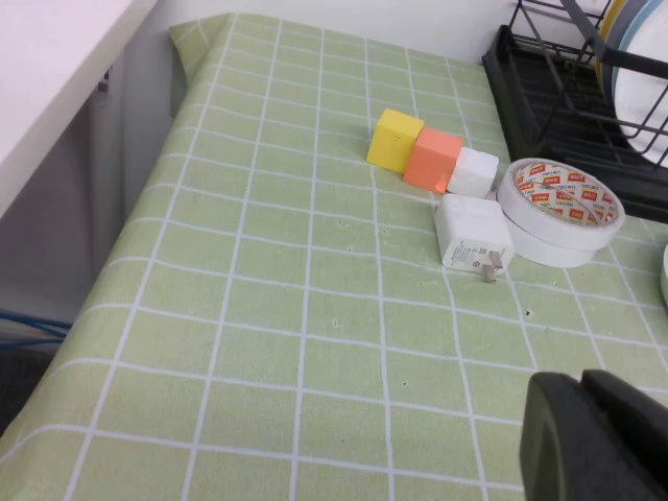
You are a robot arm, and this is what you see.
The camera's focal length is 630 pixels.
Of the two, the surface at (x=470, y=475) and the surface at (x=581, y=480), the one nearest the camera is the surface at (x=581, y=480).
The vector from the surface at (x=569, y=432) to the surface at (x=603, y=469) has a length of 0.9 centimetres.
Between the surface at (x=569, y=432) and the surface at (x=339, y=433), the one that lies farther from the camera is the surface at (x=339, y=433).
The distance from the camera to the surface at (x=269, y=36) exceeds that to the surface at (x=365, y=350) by 32.9 centimetres.
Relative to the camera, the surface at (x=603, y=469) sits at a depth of 8.0 centimetres.
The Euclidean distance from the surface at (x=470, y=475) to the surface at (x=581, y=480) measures 26.0 centimetres.
